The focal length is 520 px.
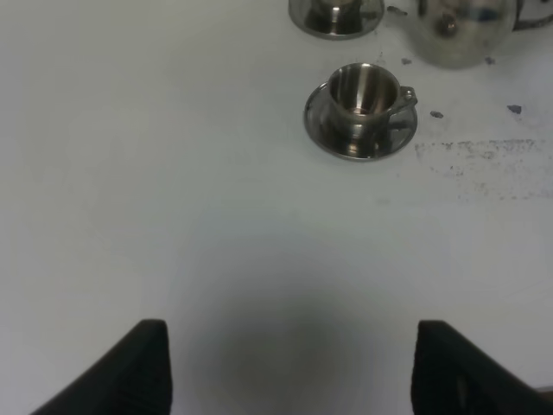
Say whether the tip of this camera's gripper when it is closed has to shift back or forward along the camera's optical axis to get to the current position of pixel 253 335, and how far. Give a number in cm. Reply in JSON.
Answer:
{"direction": "forward", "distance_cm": 23.3}

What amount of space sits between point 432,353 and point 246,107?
38.1cm

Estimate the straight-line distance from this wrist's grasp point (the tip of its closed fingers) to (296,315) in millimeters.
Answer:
244

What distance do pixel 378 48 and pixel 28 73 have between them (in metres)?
0.326

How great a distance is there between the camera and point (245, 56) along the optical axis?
19.64 inches

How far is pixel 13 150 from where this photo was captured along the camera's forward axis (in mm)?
437

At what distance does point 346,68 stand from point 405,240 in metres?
0.146

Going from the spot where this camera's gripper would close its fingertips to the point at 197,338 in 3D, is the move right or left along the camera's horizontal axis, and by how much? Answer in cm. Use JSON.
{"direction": "left", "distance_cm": 6.0}

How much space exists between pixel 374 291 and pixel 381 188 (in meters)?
0.090

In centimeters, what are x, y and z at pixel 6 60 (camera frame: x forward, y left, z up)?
(49.3, 25.6, 14.1)

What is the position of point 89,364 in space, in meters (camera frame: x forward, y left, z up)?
(0.345, 0.125, -0.100)

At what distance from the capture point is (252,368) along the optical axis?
0.345 metres

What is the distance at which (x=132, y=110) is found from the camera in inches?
18.19

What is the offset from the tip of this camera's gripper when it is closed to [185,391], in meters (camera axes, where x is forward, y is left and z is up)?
(0.213, 0.065, -0.085)

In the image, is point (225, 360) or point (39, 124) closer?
point (225, 360)

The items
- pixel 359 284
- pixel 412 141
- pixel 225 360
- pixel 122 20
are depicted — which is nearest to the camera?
pixel 225 360

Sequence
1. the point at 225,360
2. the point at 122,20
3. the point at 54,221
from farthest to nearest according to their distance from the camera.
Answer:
the point at 122,20
the point at 54,221
the point at 225,360

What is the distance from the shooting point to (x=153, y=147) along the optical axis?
1.446 feet

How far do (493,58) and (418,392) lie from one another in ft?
1.495

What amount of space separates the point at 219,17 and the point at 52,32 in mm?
163

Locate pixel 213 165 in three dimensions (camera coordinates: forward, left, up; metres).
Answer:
(0.432, 0.056, 0.037)

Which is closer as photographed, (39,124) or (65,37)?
(39,124)

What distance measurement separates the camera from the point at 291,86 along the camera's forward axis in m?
0.479

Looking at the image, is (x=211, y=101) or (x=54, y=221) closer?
(x=54, y=221)

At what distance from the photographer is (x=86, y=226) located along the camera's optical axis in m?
0.400

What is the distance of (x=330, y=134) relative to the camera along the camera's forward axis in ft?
1.438

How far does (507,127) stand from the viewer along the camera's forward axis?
17.89 inches
